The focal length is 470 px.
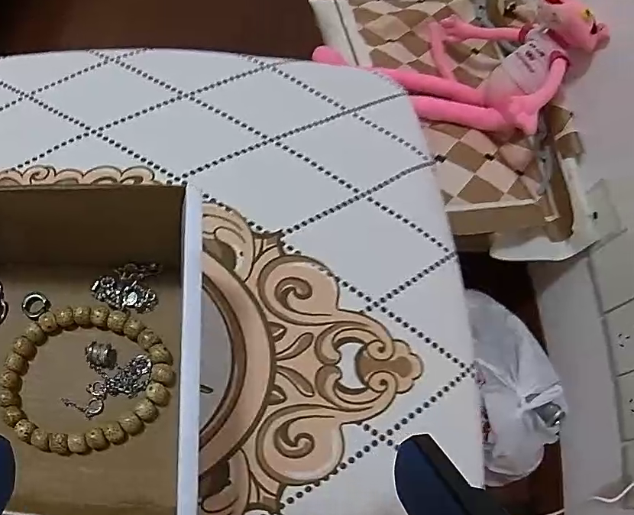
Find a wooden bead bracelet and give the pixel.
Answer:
[85,378]

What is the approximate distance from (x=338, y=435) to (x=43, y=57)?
30.5 centimetres

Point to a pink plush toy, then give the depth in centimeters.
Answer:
[506,69], 62.9 centimeters

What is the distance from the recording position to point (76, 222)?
6.80 inches

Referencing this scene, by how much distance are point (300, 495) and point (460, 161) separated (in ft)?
1.77

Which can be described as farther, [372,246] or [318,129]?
[318,129]

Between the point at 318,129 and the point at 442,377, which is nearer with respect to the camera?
the point at 442,377

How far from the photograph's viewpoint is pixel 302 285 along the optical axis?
0.24 m

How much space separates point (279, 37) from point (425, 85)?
1.607 ft

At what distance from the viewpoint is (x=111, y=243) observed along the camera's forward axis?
190mm

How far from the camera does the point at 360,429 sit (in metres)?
0.21

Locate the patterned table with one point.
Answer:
(131, 122)

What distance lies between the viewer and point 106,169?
0.781ft

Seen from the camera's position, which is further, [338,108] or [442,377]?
[338,108]

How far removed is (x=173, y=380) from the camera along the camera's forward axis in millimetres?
194

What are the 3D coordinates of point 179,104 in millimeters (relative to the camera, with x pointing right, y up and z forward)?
(-80, 96, 271)

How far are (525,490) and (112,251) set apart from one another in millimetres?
723

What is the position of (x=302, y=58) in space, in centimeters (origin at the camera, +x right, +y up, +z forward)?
(-1.3, 44.1, 98.6)

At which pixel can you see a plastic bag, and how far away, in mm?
(517, 397), 542 mm

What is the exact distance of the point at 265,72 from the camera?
300 millimetres

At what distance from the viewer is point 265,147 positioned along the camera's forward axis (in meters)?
0.27
